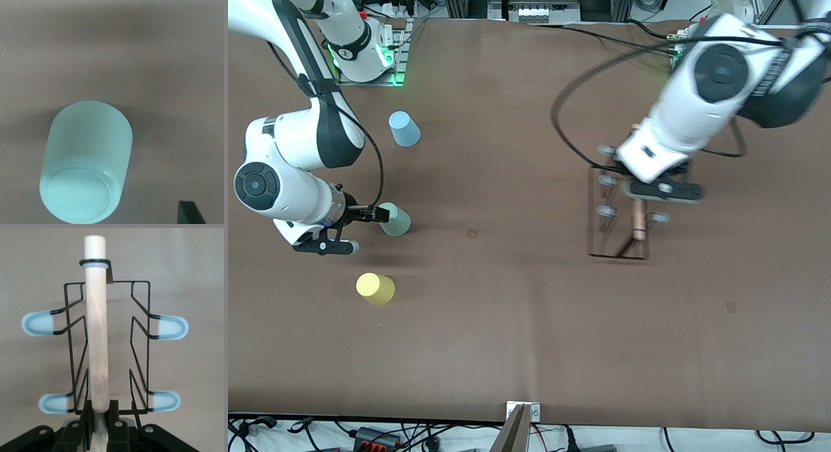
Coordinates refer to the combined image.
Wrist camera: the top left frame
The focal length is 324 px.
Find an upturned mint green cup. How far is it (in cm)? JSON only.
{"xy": [86, 161], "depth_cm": 21.4}
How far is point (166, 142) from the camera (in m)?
0.30
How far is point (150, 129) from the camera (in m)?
0.29
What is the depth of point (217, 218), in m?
0.32
